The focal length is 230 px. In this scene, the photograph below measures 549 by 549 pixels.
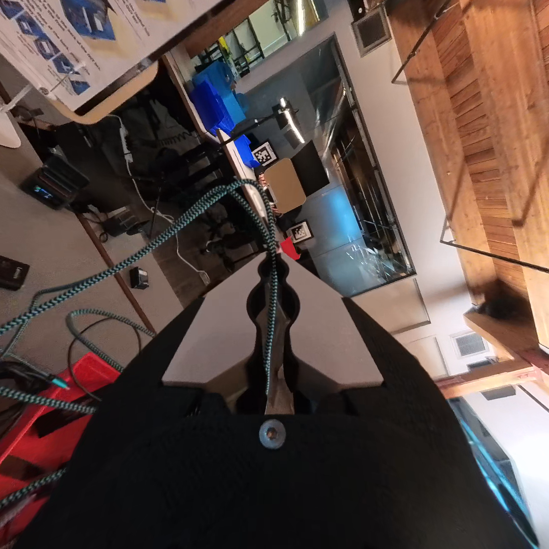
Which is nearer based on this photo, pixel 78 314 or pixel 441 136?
pixel 78 314

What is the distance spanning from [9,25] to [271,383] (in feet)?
10.204

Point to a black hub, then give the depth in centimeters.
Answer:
[12, 272], 40.7 centimeters

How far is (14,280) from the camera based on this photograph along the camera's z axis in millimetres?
406

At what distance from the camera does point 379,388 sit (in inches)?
2.48

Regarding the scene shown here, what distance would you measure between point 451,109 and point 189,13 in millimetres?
4011

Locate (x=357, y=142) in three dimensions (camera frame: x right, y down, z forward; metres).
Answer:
(1.293, -2.049, 3.584)

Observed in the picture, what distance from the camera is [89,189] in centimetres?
65.3

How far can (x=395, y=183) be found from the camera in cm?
351.9

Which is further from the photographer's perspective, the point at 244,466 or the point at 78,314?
the point at 78,314

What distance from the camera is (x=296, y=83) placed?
135.10 inches

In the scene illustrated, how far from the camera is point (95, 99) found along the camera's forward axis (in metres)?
0.483

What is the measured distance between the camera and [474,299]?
12.224ft

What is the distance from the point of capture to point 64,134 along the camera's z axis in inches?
25.12

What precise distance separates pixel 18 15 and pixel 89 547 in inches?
28.41

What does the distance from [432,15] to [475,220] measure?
8.622 feet

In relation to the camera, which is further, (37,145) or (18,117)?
(37,145)

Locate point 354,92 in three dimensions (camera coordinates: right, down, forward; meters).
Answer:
(1.139, -2.575, 3.259)

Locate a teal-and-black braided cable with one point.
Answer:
[166,231]

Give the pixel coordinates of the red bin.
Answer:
(44, 421)
